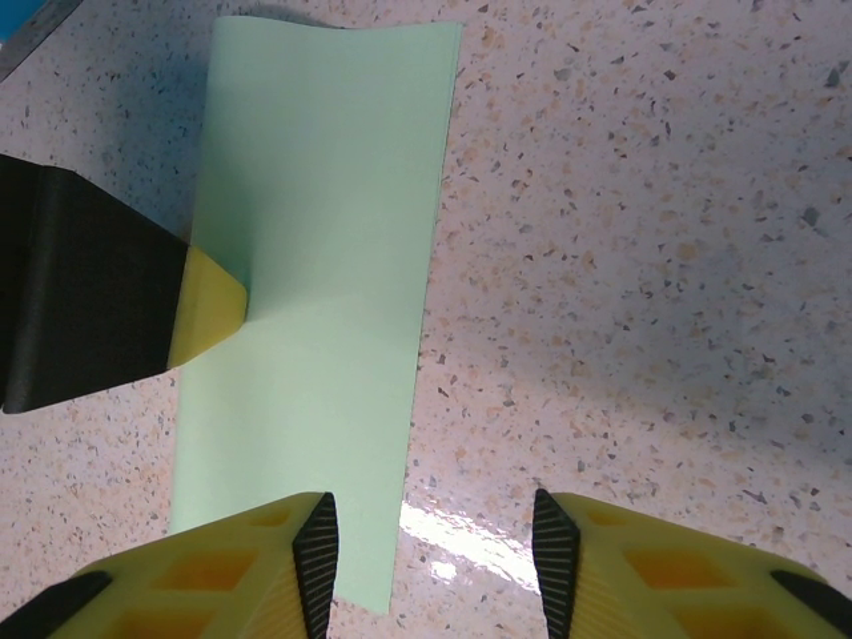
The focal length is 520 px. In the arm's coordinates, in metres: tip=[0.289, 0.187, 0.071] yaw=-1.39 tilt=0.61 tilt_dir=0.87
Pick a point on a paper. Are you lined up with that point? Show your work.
Paper: at (326, 120)
Going straight down, the gripper lands at: (524, 444)
Offset right in the image ≈ -0.065 m
Offset up in the image ≈ 0.104 m
Image right, in the arm's axes = (cos(yaw), sin(yaw)) = (cos(-1.39), sin(-1.39)) = (0.180, -0.984)
Image up, in the arm's axes = (-sin(yaw), cos(yaw)) = (0.984, 0.180)
Move = offset right · image right + offset up · image up = -0.065 · (0.180, -0.984) + 0.104 · (0.984, 0.180) = (0.091, 0.083) m
Target = tip + move = (0.289, 0.187) + (0.091, 0.083) = (0.380, 0.270) m
Distance to move = √(0.091² + 0.083²) = 0.123 m
Lined up (within 0.02 m)? 0.123 ≥ 0.02, so no
